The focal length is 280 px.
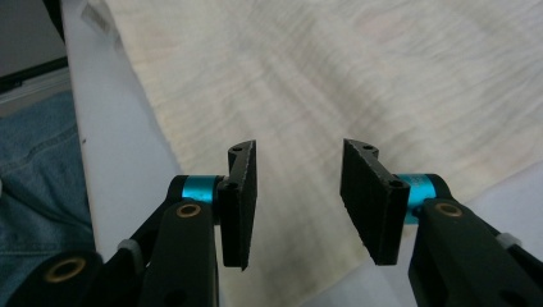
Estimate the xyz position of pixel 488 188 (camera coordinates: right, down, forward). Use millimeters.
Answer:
(104, 17, 133)

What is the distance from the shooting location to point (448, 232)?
2.34 inches

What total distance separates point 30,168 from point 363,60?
1.065 ft

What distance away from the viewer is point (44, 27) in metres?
1.380

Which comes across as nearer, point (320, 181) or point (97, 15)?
point (320, 181)

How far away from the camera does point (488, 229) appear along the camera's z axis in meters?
0.064

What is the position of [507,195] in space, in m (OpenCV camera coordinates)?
(0.111, 0.020, 0.130)

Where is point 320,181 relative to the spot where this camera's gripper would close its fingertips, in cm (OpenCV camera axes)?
(1.7, 0.8, 3.2)

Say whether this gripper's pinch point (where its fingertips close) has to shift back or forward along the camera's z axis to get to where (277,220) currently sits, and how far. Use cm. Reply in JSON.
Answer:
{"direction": "forward", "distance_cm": 2.4}

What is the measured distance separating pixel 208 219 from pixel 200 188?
0.055ft

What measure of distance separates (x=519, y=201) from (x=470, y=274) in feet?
0.368

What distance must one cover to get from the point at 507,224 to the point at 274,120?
0.407 ft

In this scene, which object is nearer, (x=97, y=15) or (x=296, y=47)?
(x=296, y=47)

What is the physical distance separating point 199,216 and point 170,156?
0.107 meters

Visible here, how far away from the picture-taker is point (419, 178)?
7.9 centimetres

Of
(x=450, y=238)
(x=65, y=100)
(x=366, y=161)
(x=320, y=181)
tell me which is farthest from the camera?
(x=65, y=100)

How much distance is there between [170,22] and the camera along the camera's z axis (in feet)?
0.781

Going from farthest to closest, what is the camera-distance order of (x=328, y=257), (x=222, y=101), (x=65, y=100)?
(x=65, y=100) → (x=222, y=101) → (x=328, y=257)

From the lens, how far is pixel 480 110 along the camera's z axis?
0.157 m

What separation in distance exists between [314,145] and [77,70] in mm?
198

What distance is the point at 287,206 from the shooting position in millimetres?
139

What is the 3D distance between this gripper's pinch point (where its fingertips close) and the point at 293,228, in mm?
36

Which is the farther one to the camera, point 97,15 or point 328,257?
point 97,15

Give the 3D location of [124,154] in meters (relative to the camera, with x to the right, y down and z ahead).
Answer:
(-0.089, 0.001, 0.169)

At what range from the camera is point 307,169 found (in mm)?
149

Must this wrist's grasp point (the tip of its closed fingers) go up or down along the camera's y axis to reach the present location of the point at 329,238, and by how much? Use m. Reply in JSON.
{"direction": "down", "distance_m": 0.033}

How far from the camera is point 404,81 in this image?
17.4 centimetres
